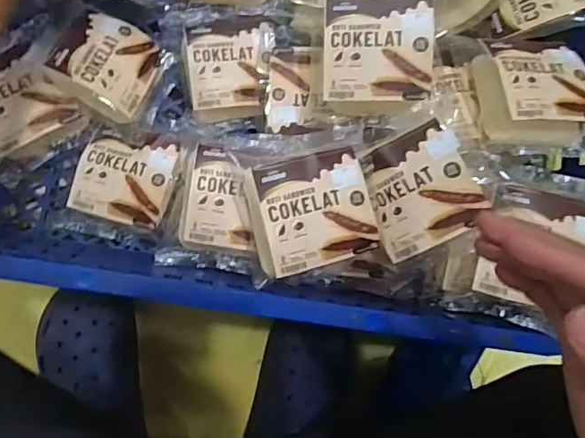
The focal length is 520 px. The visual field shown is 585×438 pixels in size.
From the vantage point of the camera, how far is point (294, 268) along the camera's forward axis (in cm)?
42.2

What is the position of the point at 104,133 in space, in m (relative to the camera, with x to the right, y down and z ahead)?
(-0.182, -0.082, 0.474)

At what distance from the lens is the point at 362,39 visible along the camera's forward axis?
43.4 cm

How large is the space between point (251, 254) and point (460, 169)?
0.595 feet

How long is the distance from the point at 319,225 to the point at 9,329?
40.9cm

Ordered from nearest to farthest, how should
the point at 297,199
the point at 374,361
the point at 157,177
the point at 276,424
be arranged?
the point at 297,199 → the point at 157,177 → the point at 276,424 → the point at 374,361

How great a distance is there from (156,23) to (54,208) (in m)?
0.211

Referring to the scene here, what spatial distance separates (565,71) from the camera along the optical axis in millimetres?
467

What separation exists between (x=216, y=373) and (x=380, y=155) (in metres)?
0.390

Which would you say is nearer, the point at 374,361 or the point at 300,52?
the point at 300,52

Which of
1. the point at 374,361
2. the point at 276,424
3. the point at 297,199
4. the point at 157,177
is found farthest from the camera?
the point at 374,361

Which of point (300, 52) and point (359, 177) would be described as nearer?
point (359, 177)

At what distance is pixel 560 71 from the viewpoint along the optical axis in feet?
1.528

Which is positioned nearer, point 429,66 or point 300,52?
point 429,66

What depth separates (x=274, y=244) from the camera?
0.415 m

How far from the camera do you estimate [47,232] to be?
486 mm

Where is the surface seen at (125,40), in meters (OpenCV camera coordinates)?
(-0.158, -0.169, 0.460)

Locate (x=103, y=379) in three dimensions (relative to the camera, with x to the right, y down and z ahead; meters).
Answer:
(-0.211, 0.176, 0.572)

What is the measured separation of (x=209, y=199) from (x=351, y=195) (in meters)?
0.119

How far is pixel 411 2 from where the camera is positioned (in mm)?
432

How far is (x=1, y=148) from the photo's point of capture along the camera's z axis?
17.22 inches

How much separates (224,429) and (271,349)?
116 millimetres

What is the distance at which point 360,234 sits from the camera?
42.9 centimetres
